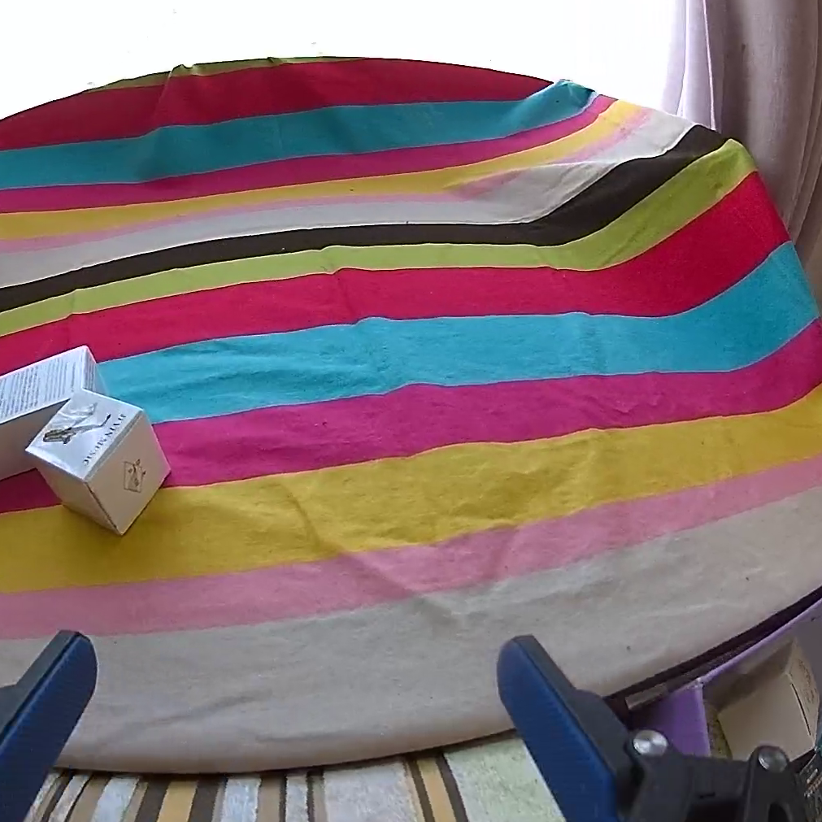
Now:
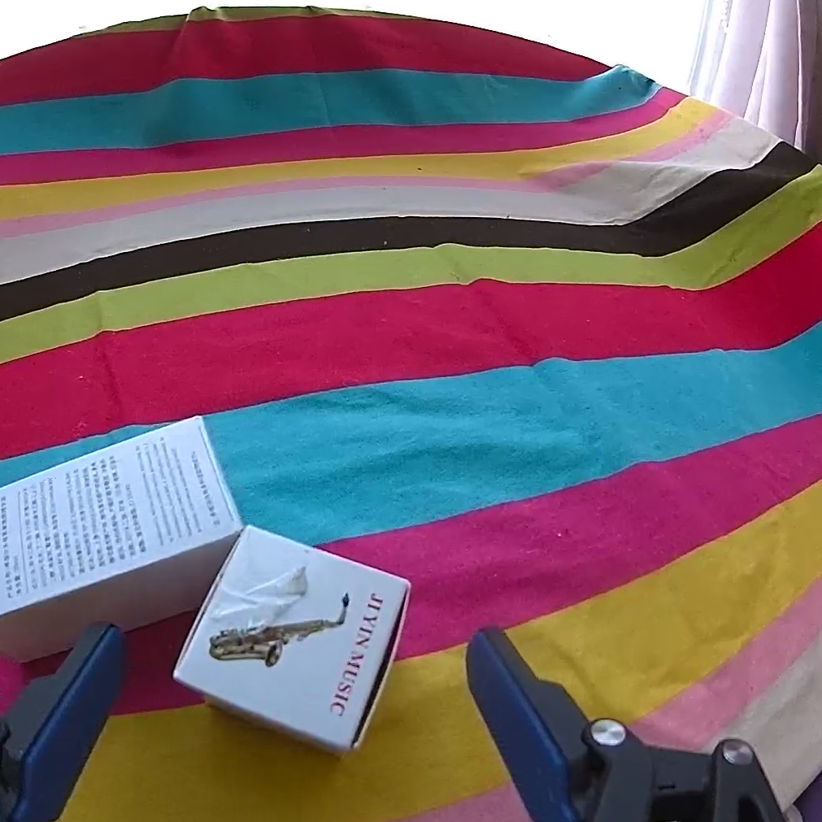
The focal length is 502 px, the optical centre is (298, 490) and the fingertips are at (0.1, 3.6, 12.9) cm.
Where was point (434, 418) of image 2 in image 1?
[253, 356]
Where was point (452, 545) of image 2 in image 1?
[228, 426]
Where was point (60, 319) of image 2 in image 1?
[47, 306]
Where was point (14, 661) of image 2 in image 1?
out of view
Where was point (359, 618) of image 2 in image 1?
[111, 424]
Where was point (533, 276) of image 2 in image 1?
[397, 264]
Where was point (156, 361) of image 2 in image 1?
[97, 330]
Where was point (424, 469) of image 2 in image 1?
[233, 385]
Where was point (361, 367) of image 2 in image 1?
[218, 329]
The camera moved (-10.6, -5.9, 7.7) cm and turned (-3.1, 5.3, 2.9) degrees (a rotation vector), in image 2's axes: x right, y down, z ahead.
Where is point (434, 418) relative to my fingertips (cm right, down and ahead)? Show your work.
Match in image 1: (253, 356)
Lens distortion: small
Without the rotation = (253, 356) rotated by (3.1, -5.3, -2.9) degrees = (197, 328)
Shift in x = 197 - 434 = -237 px
Pixels from centre = 197 - 298 = -101 px
Depth = (focal length * move right - pixels from centre * move ahead) / shift = (502 * (-10.6) - (-101) * 7.7) / (-237) = (-5321.2 - (-777.7)) / (-237) = -4543.5 / (-237) = 19.2 cm
Right of the camera ≈ 5.4 cm
Down from the camera ≈ -2.9 cm
From the fingertips = (right, down, depth) - fingertips = (5.4, -2.9, 19.2) - (0.1, 3.6, 12.9) = (5.3, -6.5, 6.3) cm
Between the fingers? no
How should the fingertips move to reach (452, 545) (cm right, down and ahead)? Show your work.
Match in image 1: (228, 426)
Lens distortion: small
Without the rotation = (228, 426) rotated by (3.1, -5.3, -2.9) degrees = (175, 402)
Shift in x = 175 - 452 = -277 px
Pixels from centre = 175 - 298 = -123 px
Depth = (focal length * move right - pixels from centre * move ahead) / shift = (502 * (-10.6) - (-123) * 7.7) / (-277) = (-5321.2 - (-947.1)) / (-277) = -4374.1 / (-277) = 15.8 cm
Right of the camera ≈ 5.0 cm
Down from the camera ≈ 1.8 cm
From the fingertips = (right, down, depth) - fingertips = (5.0, 1.8, 15.8) - (0.1, 3.6, 12.9) = (4.9, -1.8, 2.9) cm
Between the fingers? no
